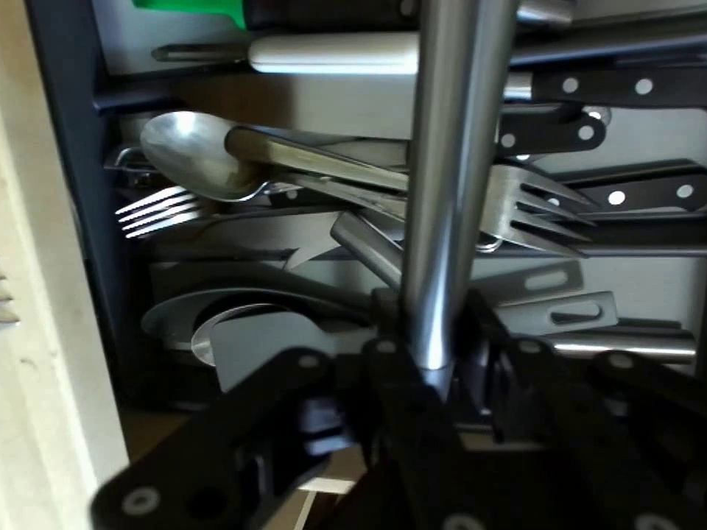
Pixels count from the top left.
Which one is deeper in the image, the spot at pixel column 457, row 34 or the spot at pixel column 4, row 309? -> spot at pixel column 4, row 309
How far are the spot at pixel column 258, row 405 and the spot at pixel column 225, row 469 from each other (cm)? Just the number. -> 1.7
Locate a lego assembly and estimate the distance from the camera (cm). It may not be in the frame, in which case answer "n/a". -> n/a
